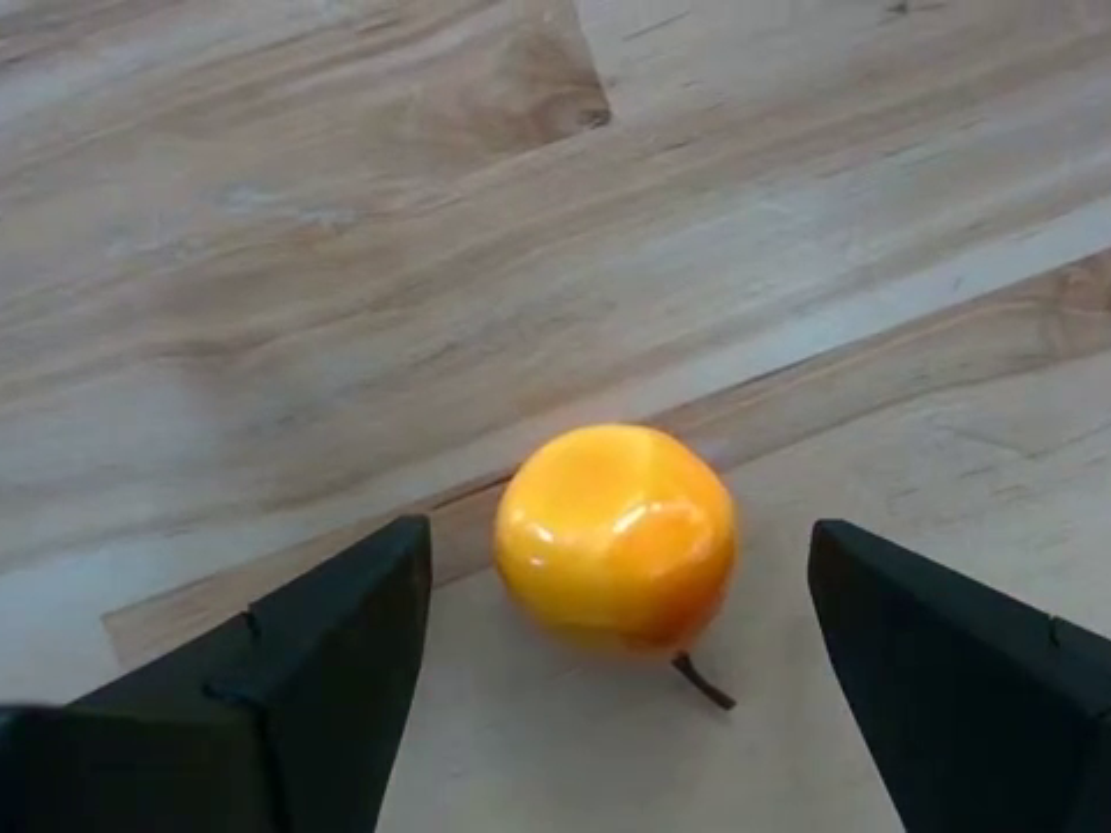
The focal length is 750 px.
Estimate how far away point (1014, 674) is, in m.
0.063
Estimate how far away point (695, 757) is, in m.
0.121
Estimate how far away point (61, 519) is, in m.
0.112
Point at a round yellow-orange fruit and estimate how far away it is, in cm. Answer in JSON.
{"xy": [614, 535], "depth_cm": 9.1}
